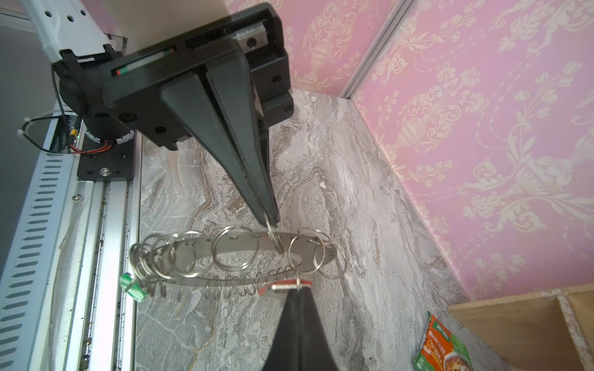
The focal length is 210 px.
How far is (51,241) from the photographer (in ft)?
0.925

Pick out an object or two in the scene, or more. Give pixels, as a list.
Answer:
- keyring (244, 249)
- green-tagged key (131, 286)

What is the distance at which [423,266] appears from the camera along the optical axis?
0.544 m

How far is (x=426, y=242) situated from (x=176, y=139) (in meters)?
0.671

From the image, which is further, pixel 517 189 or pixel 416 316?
pixel 517 189

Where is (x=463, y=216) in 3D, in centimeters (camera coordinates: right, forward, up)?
(45.8, 58.0, -9.3)

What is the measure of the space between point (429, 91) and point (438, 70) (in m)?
0.056

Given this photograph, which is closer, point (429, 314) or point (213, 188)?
point (213, 188)

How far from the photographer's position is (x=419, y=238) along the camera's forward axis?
0.597 meters

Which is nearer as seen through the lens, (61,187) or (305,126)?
(61,187)

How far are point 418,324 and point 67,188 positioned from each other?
0.684 m

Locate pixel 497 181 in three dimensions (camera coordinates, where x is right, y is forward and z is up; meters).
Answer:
(0.492, 0.518, -0.004)

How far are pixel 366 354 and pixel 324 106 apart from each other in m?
0.674

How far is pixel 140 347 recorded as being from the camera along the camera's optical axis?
0.869 feet

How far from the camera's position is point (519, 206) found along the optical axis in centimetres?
48.5

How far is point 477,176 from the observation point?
0.551 metres

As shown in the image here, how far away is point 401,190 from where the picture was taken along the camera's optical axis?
688 mm

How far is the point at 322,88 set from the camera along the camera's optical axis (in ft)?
2.861
